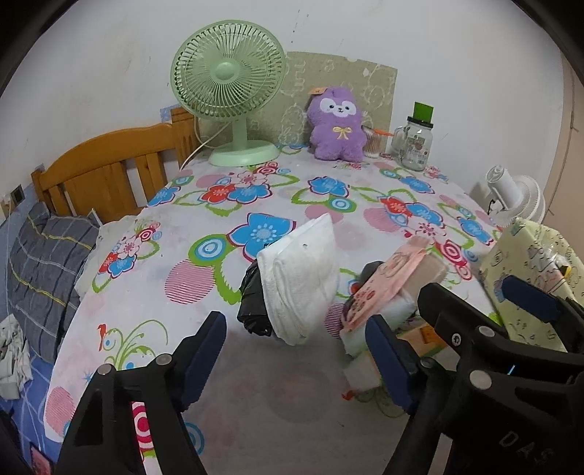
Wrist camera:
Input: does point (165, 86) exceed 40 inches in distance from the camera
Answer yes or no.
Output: no
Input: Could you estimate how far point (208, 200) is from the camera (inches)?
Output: approximately 13.1 inches
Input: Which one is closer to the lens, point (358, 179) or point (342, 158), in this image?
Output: point (358, 179)
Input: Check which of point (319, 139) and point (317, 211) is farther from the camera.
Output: point (319, 139)
